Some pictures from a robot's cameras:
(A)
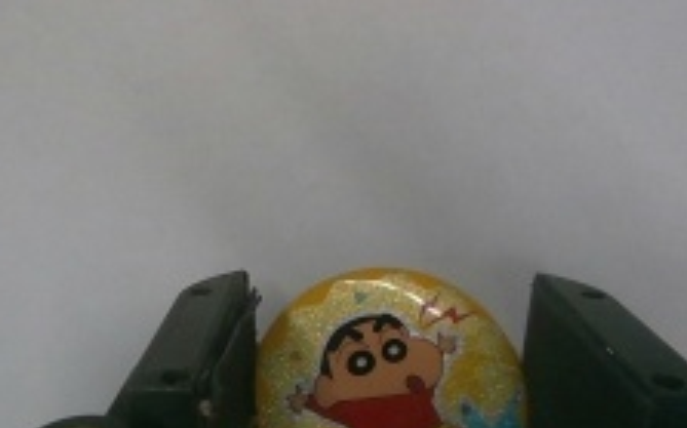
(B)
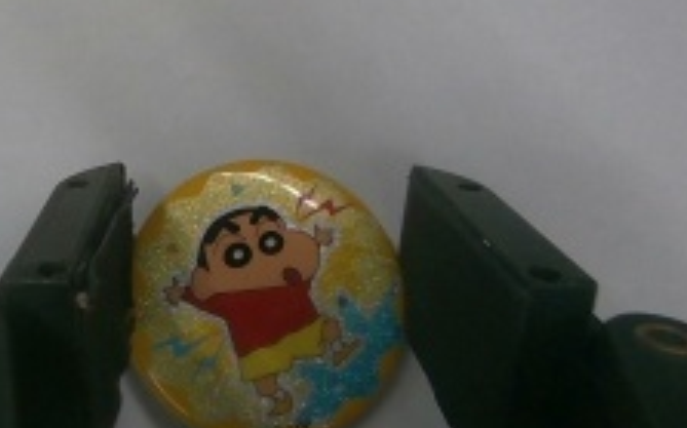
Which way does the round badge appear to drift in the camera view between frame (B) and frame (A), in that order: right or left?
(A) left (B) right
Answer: B
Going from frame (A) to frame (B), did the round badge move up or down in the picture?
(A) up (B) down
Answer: A
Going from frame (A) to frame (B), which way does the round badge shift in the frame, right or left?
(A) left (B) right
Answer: A
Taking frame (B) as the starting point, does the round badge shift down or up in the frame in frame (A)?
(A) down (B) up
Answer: A
